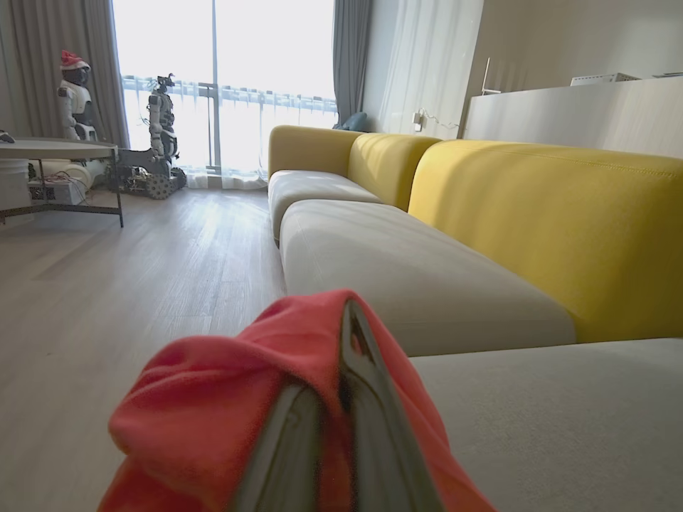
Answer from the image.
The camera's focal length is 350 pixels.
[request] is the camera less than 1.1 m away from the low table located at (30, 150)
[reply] no
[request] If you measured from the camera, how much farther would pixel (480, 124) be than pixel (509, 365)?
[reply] 1.21 m
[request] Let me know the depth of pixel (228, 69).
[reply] 3.39 m
